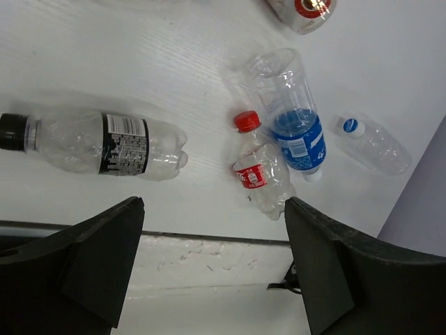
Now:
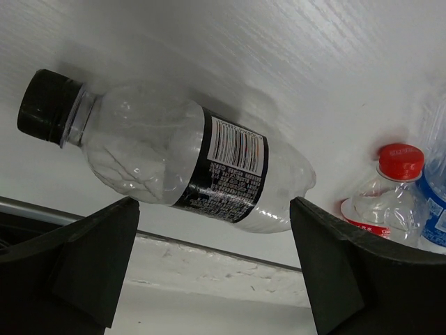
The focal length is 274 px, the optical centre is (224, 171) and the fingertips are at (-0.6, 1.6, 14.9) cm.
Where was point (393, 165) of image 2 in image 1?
[242, 123]
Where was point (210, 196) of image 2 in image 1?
[118, 153]
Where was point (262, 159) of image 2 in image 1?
[143, 128]
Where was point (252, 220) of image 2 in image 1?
[151, 167]
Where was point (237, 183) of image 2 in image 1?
[132, 142]
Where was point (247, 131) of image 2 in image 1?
[130, 117]
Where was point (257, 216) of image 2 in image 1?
[153, 163]
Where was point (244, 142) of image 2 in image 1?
[130, 122]
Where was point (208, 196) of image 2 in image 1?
[117, 153]
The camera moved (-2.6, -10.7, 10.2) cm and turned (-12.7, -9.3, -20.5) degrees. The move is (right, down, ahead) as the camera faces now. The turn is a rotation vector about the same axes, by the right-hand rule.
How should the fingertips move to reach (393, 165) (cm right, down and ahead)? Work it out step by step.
Same point in image 1: (242, 123)
Lens distortion: small
Without the rotation = (242, 123) rotated by (12.7, 9.3, 20.5) degrees = (318, 74)
Disparity in y = 74 - 165 = -91 px
Pixels from centre = 74 - 171 = -97 px
Depth = (focal length · move down - pixels from centre · move ahead) / disparity = (274 · (-10.7) - (-97) · 10.2) / (-91) = (-2931.8 - (-989.4)) / (-91) = -1942.4 / (-91) = 21.3 cm
Right of the camera ≈ 13.3 cm
Down from the camera ≈ -0.5 cm
Offset = (right, down, depth) - fingertips = (13.3, -0.5, 21.3) - (-0.6, 1.6, 14.9) = (13.9, -2.1, 6.4) cm
Between the fingers? no
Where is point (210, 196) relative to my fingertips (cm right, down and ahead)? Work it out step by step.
Same point in image 1: (118, 153)
Lens distortion: small
Without the rotation = (118, 153) rotated by (12.7, 9.3, 20.5) degrees = (185, 64)
Disparity in y = 64 - 196 = -132 px
Pixels from centre = 64 - 171 = -107 px
Depth = (focal length · move down - pixels from centre · move ahead) / disparity = (274 · (-10.7) - (-107) · 10.2) / (-132) = (-2931.8 - (-1091.4)) / (-132) = -1840.4 / (-132) = 13.9 cm
Right of the camera = (x - centre x) · depth / focal length = (210 - 224) · 13.9 / 274 = -0.7 cm
Down from the camera = (y - centre y) · depth / focal length = (196 - 171) · 13.9 / 274 = 1.3 cm
Offset = (right, down, depth) - fingertips = (-0.7, 1.3, 13.9) - (-0.6, 1.6, 14.9) = (-0.1, -0.3, -1.0) cm
Between the fingers? maybe
